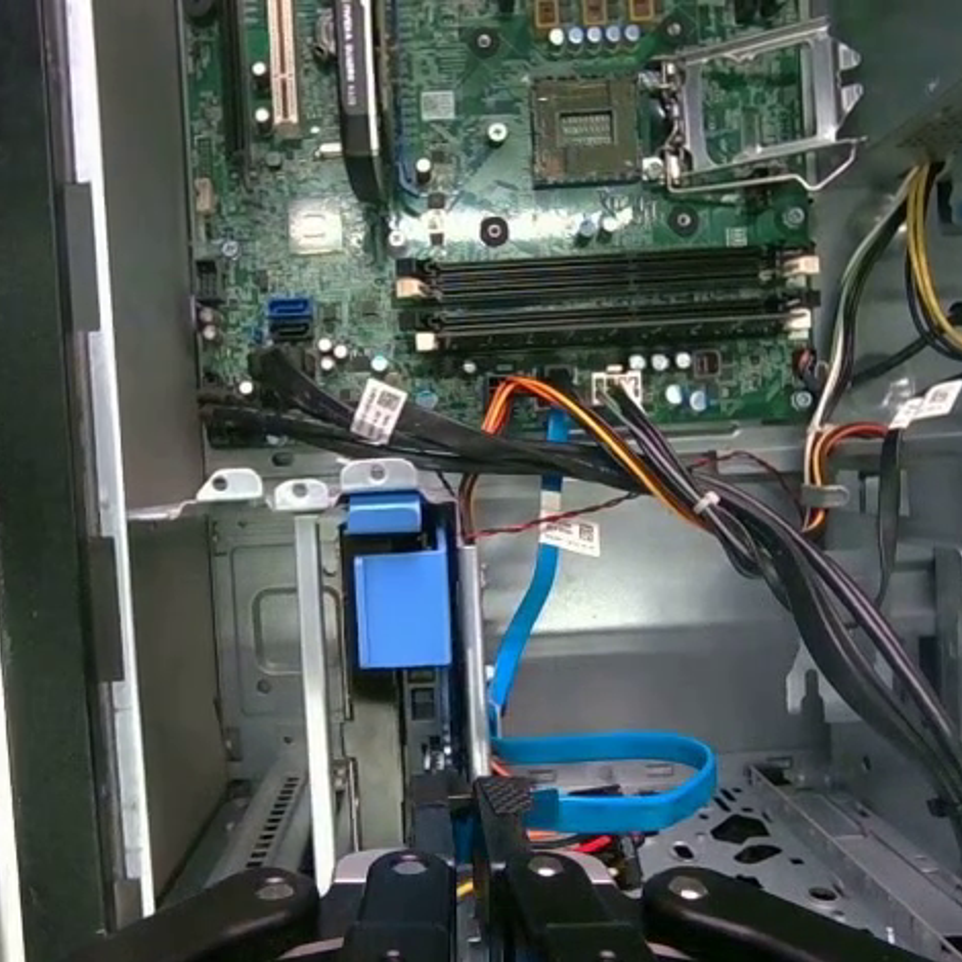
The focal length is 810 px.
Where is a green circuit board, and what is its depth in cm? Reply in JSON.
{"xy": [522, 121], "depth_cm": 32.2}
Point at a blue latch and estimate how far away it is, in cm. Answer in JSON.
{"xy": [400, 588], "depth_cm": 18.6}
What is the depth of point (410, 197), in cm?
32.3
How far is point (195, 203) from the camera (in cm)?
32.5
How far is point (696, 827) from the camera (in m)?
0.301
